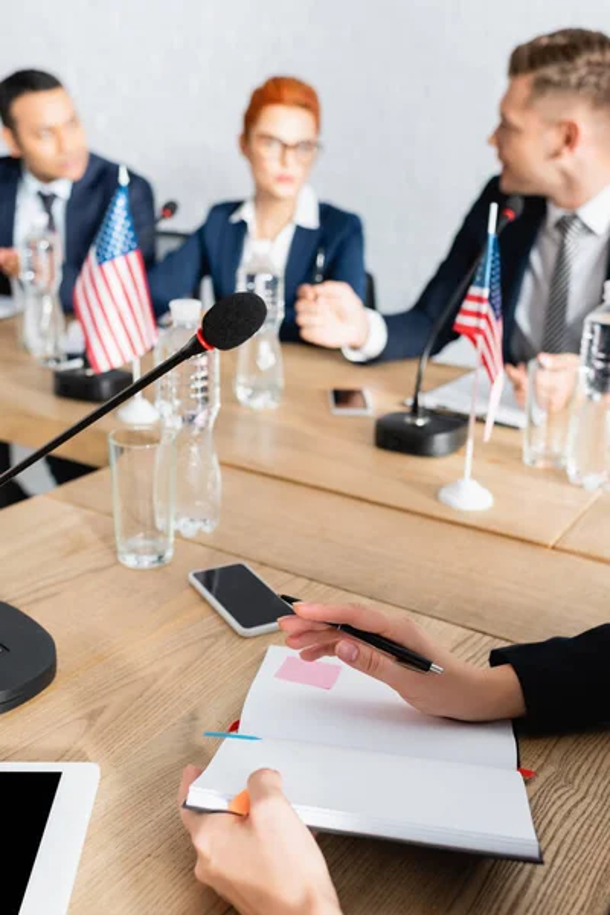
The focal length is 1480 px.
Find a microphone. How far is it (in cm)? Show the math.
Pixel: (436, 421)
Endpoints: (409, 452), (513, 195)
Size in the image = sqrt((513 - 409)^2 + (452 - 195)^2) = 277 px
Actual size ≈ 28.3 cm
Distance = focal length * actual size / size in the image = 1480 * 28.3 / 277 = 151.2 cm
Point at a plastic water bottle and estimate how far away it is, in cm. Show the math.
Pixel: (192, 421)
Endpoints: (180, 299), (199, 531)
Size in the image = sqrt((199 - 180)^2 + (531 - 299)^2) = 233 px
Actual size ≈ 21.8 cm
Distance = focal length * actual size / size in the image = 1480 * 21.8 / 233 = 138.5 cm
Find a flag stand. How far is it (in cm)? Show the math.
Pixel: (468, 485)
Endpoints: (465, 510), (493, 205)
Size in the image = sqrt((493 - 465)^2 + (510 - 205)^2) = 306 px
Actual size ≈ 28.5 cm
Distance = focal length * actual size / size in the image = 1480 * 28.5 / 306 = 137.8 cm
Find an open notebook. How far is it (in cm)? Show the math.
Pixel: (374, 763)
Endpoints: (240, 726), (526, 809)
Size in the image = sqrt((526 - 240)^2 + (809 - 726)^2) = 298 px
Actual size ≈ 19.2 cm
Distance = focal length * actual size / size in the image = 1480 * 19.2 / 298 = 95.4 cm
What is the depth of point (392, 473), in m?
1.460
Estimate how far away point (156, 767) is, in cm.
98.7
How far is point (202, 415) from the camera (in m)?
1.397
